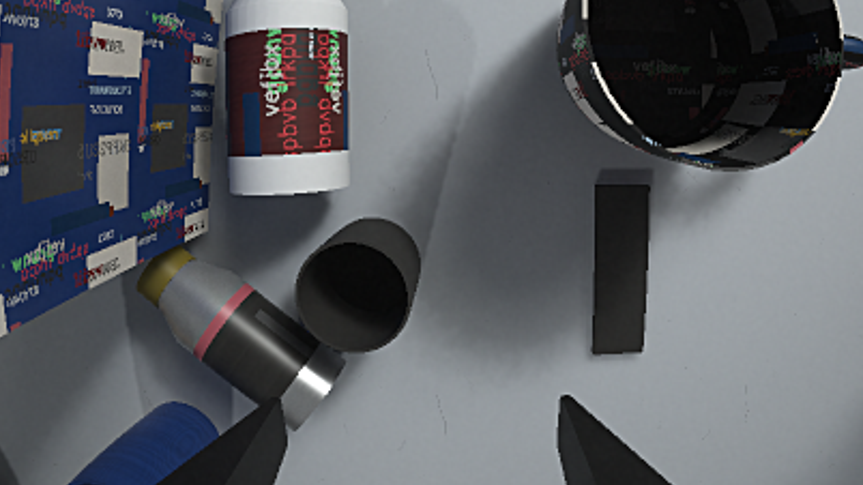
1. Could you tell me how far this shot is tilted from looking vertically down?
roughly 12°
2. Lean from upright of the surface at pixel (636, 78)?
roughly 90°
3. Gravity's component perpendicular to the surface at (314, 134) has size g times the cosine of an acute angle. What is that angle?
roughly 41°
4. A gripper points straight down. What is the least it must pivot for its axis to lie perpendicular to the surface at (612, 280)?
roughly 0°
